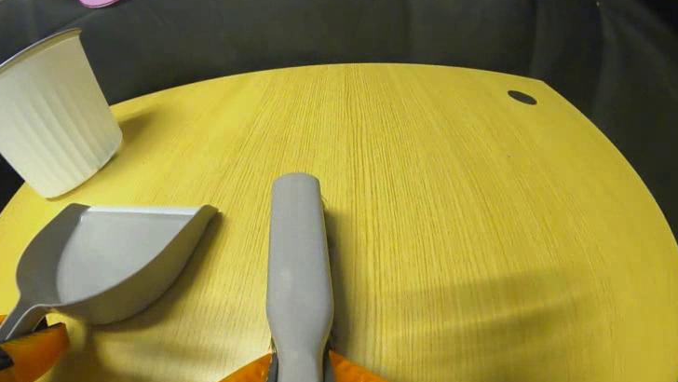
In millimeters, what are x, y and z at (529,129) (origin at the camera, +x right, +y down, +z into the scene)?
(253, -102, 330)

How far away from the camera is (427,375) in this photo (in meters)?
0.128

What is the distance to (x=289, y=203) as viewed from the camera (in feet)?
0.546

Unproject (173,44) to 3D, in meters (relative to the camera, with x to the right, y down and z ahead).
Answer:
(-0.341, -0.387, 0.513)

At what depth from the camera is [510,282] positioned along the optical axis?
174 millimetres

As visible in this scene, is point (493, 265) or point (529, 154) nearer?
point (493, 265)

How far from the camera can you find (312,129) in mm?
327

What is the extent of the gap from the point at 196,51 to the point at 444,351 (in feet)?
2.337

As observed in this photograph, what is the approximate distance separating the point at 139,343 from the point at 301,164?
21.7 cm

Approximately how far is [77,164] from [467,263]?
438 mm

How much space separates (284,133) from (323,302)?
0.799ft

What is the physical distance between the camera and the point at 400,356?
0.457ft

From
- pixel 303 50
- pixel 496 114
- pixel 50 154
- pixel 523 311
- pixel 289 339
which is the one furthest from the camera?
pixel 303 50

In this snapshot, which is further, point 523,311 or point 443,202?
point 443,202

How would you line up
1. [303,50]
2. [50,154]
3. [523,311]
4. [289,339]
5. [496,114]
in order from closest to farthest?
[289,339] < [523,311] < [50,154] < [496,114] < [303,50]

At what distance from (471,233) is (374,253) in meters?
0.079

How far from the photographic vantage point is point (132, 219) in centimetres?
22.9

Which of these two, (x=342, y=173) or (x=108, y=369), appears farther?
(x=342, y=173)

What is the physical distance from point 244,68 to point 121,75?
1.056ft

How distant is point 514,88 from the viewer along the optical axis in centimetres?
44.1

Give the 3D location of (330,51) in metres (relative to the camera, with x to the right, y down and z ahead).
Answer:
(-0.009, -0.342, 0.580)

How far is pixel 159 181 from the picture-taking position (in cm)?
27.2

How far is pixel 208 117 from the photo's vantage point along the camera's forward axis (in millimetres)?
379
